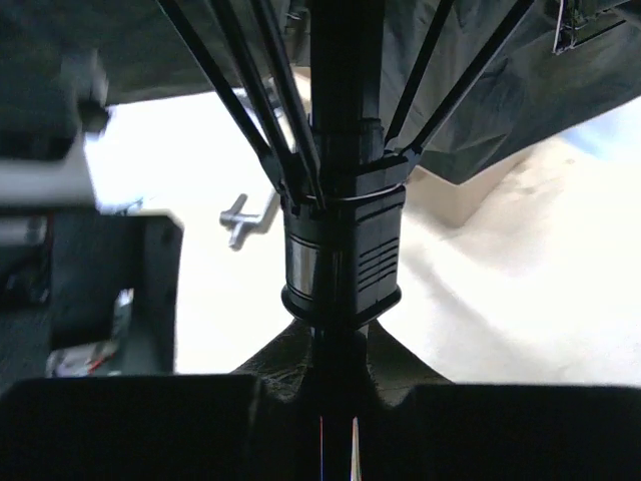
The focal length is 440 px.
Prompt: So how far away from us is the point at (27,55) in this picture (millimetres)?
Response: Roughly 183 mm.

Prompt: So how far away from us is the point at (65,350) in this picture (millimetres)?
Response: Roughly 237 mm.

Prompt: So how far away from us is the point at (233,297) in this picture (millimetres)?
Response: Roughly 670 mm.

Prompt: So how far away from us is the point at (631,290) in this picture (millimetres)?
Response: Roughly 498 mm.

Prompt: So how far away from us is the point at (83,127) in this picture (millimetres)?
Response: Roughly 203 mm.

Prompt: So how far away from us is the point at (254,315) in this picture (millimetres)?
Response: Roughly 641 mm.

